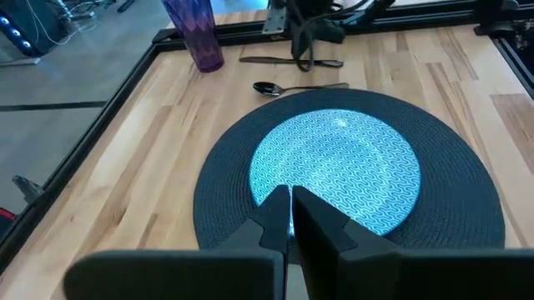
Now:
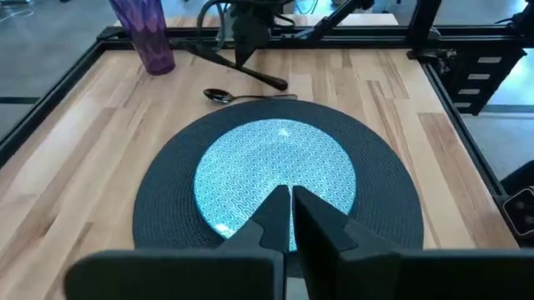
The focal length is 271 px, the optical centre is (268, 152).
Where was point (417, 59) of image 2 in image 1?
[487, 34]
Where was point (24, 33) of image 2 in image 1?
[90, 45]
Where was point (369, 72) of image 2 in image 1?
[428, 54]
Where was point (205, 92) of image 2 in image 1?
[254, 85]
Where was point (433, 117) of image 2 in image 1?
[510, 99]
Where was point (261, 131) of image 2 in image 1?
[313, 122]
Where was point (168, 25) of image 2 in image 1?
[216, 22]
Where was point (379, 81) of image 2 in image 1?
[441, 62]
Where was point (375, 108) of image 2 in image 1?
[437, 93]
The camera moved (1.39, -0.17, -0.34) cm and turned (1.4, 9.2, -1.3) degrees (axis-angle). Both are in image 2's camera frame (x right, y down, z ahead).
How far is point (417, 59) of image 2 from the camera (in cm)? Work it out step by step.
Match in image 1: (487, 34)
Lens distortion: small
Without the rotation = (487, 34) rotated by (-1.4, -9.2, 1.3) degrees = (423, 58)
Shift in x = 423 - 417 = 6 px, too small to triangulate
Estimated depth ~ 58.6 cm
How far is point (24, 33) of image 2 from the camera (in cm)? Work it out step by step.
Match in image 1: (90, 45)
Lens distortion: small
Without the rotation = (90, 45) rotated by (-1.4, -9.2, 1.3) degrees = (25, 34)
Shift in x = 25 - 24 = 1 px, too small to triangulate
Estimated depth ~ 257.1 cm
